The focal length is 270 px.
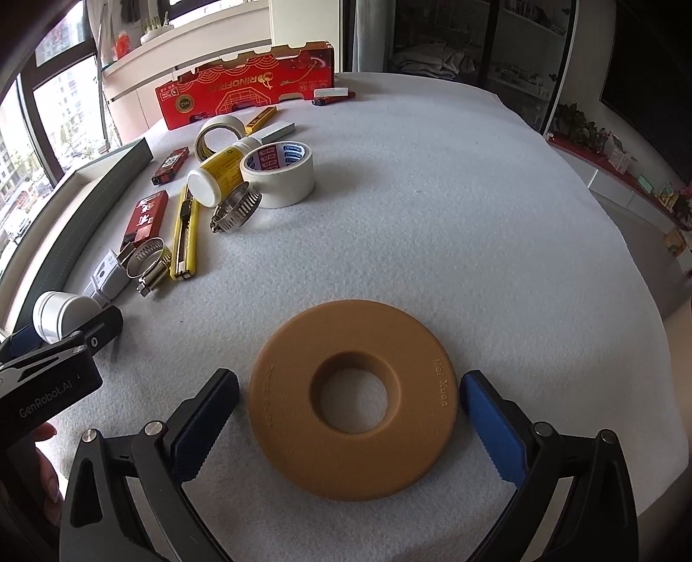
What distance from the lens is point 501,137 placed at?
0.894 ft

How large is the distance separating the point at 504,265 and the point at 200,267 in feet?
0.630

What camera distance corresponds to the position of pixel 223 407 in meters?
0.092

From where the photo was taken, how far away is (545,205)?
0.629 feet

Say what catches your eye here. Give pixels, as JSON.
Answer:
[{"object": "tan ring", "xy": [303, 432]}, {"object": "jar", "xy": [56, 316]}]

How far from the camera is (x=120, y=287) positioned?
0.132 metres

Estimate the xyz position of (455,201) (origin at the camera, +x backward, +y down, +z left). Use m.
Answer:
(-0.182, -0.071, -0.080)

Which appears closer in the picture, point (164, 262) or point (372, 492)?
point (372, 492)

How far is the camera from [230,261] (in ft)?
0.486

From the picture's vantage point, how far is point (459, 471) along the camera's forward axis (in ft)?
0.290

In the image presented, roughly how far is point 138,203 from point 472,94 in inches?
23.68

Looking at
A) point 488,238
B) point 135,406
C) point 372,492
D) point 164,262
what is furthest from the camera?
point 488,238

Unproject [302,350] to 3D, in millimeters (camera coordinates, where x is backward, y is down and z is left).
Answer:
(-104, 22, 19)

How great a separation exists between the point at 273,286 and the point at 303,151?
4.15 inches

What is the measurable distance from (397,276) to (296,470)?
0.107m

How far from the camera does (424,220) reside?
0.169 metres

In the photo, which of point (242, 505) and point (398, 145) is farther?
point (398, 145)

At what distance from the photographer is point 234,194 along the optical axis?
159mm
